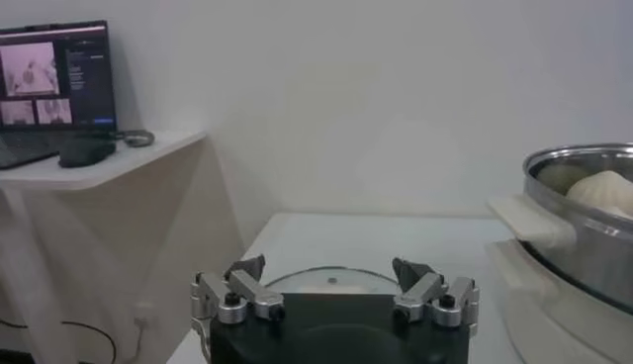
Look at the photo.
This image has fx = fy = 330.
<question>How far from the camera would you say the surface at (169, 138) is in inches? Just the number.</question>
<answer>28</answer>
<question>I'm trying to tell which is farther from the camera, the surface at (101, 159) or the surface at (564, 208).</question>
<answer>surface at (101, 159)</answer>
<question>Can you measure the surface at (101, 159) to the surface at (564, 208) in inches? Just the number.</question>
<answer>26</answer>
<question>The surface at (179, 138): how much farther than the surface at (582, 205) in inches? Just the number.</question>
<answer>17</answer>
